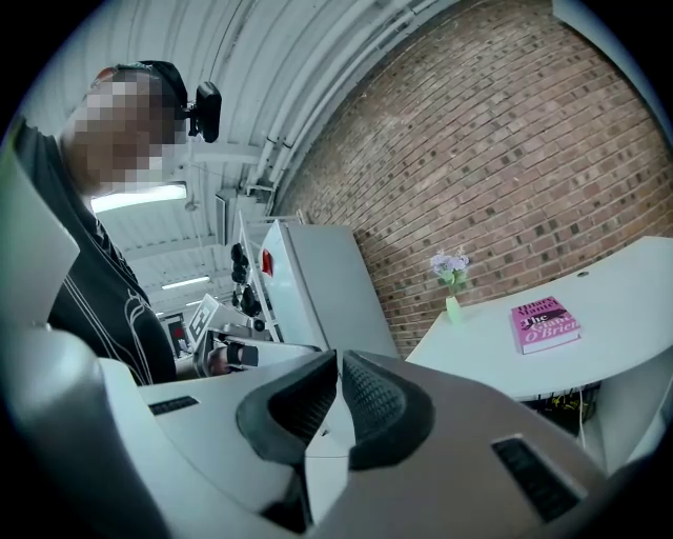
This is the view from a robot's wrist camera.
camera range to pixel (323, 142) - 130.9 cm
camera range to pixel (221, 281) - 396.1 cm
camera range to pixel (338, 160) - 122.6 cm
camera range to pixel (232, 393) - 5.1 cm
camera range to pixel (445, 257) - 58.6 cm
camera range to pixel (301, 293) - 76.1 cm
